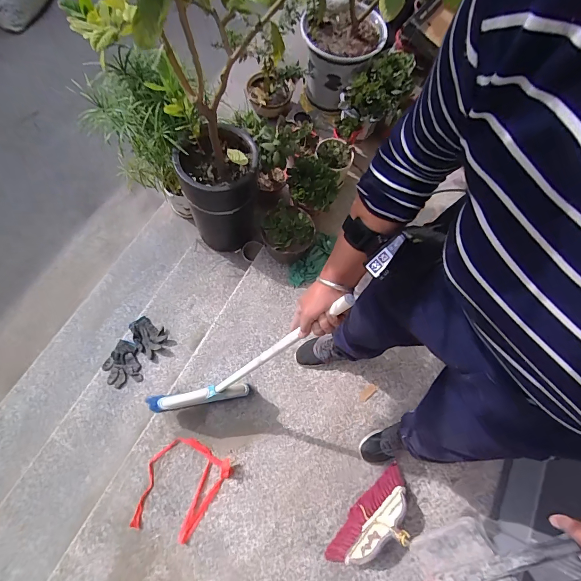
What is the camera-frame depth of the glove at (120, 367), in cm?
133.4
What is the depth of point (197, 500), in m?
1.077
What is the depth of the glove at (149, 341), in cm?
137.6
